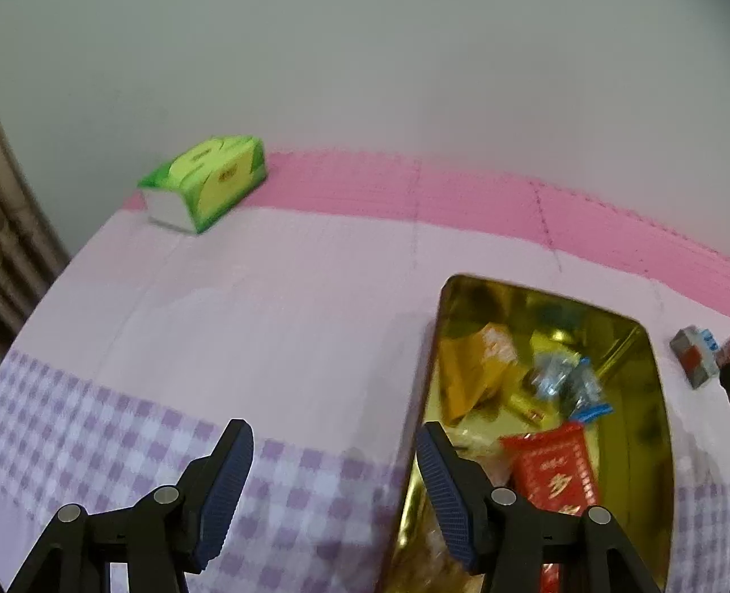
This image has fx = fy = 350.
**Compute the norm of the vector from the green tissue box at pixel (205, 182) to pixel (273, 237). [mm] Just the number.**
100

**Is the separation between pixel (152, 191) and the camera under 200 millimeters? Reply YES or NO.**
NO.

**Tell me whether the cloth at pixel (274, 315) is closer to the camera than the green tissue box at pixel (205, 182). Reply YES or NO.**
YES.

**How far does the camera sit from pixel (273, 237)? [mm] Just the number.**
342

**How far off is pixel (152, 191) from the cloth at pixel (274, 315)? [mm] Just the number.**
225

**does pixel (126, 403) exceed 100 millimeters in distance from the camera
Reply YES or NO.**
YES.

